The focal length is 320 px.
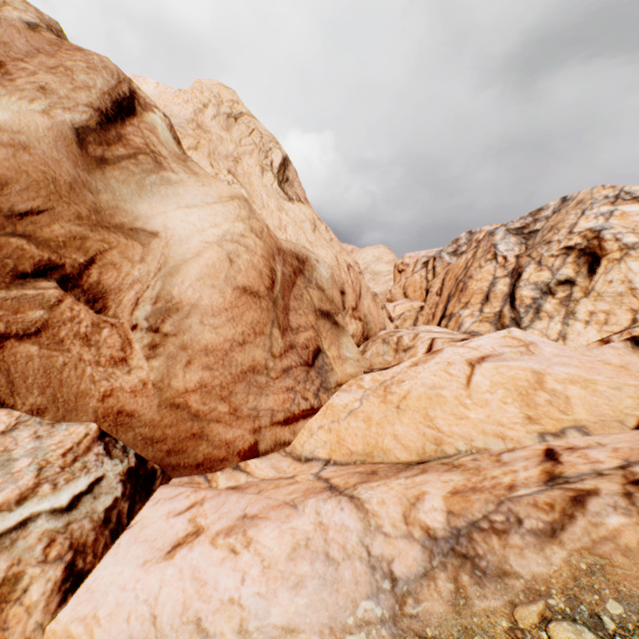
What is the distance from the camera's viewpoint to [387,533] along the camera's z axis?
15.2 feet

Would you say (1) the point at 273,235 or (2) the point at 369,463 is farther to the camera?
(1) the point at 273,235

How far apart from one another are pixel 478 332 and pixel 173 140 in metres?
18.7

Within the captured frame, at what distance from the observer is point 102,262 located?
21.8 ft

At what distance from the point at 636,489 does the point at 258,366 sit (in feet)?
22.0

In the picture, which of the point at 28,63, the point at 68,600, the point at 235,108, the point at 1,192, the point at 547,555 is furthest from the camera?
the point at 235,108

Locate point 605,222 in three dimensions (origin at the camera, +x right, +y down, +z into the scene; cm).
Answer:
(1519, -517, 1697)

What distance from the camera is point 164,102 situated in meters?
16.2

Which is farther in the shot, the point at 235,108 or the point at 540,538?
the point at 235,108

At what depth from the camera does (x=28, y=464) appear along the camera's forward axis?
17.4 feet

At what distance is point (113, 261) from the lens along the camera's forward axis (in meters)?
6.86

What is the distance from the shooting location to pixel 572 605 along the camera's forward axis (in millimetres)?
3326

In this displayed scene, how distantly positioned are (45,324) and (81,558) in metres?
3.99

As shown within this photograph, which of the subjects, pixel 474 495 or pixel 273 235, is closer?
pixel 474 495

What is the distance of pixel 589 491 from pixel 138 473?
7673 millimetres

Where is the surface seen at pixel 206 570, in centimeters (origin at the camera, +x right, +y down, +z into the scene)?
(-176, 389, 495)

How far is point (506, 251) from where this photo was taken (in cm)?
2230

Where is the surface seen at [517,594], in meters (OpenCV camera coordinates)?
(2.18, 3.02, 3.51)

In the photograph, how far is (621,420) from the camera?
618cm

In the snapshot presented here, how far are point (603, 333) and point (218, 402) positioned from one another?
1809 centimetres

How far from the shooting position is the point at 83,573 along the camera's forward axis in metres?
4.98

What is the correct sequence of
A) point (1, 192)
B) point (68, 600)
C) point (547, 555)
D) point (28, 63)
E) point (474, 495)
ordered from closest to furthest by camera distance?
point (547, 555) < point (474, 495) < point (68, 600) < point (1, 192) < point (28, 63)

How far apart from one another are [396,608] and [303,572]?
58.8 inches
